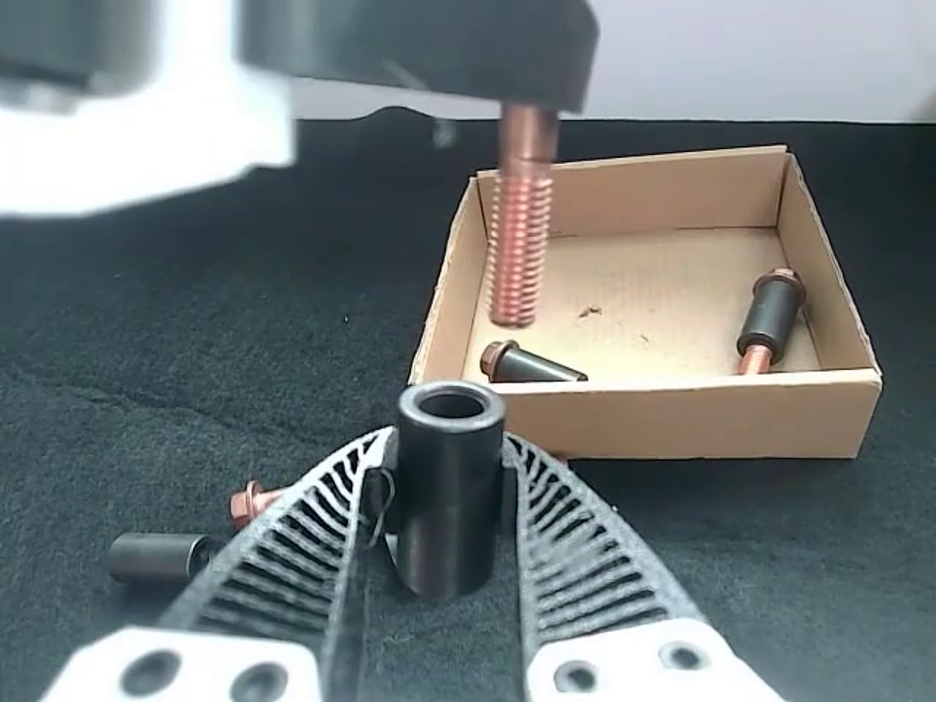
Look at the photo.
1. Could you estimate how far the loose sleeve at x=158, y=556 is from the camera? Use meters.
Estimated at 0.25 m.
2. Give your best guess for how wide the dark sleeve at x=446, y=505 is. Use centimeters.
Looks like 2 cm.
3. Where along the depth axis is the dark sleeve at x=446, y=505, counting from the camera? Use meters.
The depth is 0.12 m.
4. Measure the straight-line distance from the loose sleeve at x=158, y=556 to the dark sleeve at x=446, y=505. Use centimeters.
The distance is about 18 cm.
